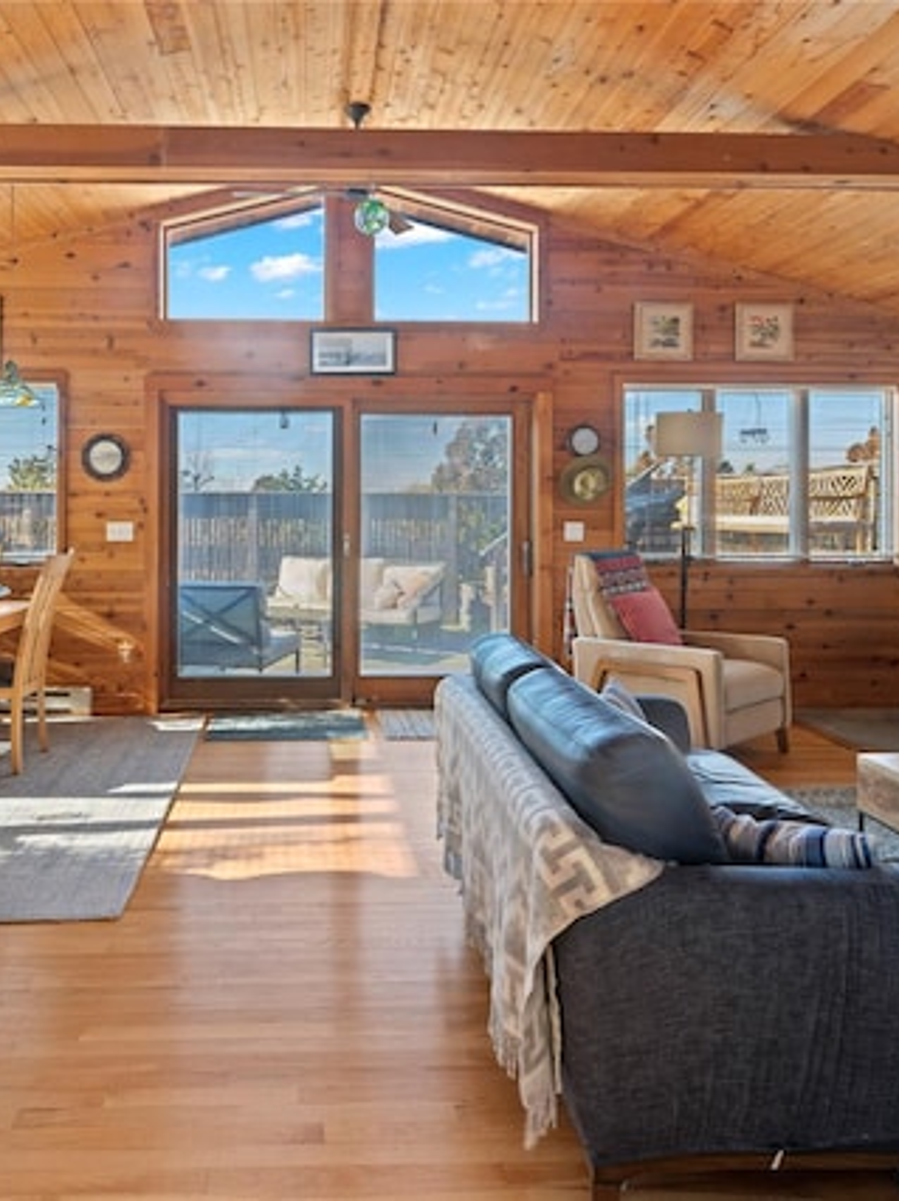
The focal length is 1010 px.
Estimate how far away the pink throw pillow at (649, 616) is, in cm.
526.6
